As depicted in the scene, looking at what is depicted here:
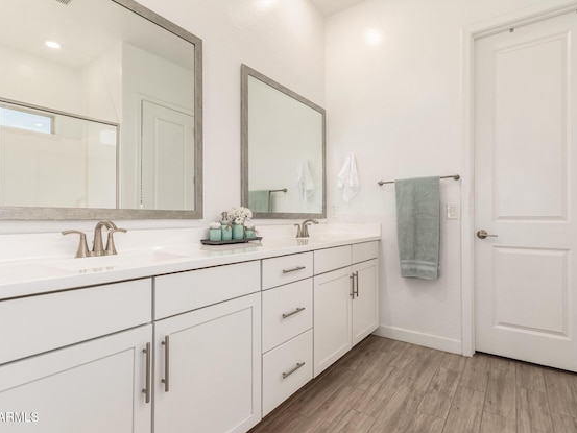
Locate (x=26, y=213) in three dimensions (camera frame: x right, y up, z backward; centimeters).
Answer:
(-96, 1, -117)

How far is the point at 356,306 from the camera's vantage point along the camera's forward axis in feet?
7.07

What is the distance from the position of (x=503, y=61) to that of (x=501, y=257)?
4.51 feet

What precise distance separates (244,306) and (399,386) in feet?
3.79

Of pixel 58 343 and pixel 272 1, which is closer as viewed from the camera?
pixel 58 343

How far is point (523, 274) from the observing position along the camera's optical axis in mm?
2054

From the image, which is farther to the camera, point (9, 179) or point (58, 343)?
point (9, 179)

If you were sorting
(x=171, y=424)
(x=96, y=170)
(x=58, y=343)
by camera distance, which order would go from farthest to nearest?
1. (x=96, y=170)
2. (x=171, y=424)
3. (x=58, y=343)

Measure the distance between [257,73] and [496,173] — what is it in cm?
181

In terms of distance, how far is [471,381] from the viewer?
1853mm

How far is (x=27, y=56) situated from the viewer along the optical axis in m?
1.20

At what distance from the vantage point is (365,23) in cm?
265

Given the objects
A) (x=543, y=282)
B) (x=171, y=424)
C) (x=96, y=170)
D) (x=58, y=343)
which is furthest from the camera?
(x=543, y=282)

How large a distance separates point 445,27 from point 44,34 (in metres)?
2.48

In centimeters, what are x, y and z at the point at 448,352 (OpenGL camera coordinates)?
(117, -99, -225)

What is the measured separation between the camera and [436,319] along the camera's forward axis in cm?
231

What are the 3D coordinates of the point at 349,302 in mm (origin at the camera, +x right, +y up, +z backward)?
(407, -571, -2068)

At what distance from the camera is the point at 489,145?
217 cm

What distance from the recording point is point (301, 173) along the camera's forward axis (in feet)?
8.41

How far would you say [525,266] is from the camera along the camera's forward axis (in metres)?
2.05

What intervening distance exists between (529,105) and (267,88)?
179 centimetres

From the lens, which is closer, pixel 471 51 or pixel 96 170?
pixel 96 170

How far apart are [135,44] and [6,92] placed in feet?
1.94
